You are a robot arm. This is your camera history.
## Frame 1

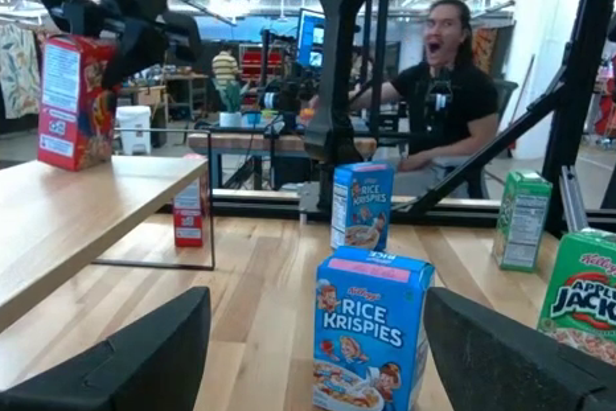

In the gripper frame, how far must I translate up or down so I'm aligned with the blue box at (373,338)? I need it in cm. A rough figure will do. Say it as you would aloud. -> down by eleven centimetres
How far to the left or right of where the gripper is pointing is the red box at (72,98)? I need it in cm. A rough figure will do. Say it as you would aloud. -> left by twenty-two centimetres
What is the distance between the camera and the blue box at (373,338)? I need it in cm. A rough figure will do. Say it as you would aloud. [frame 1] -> twenty-nine centimetres
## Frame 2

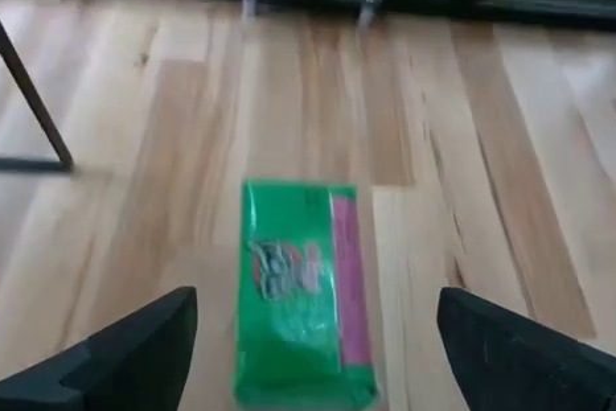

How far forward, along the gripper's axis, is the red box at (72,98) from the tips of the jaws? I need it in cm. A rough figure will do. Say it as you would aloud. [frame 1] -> thirty-four centimetres
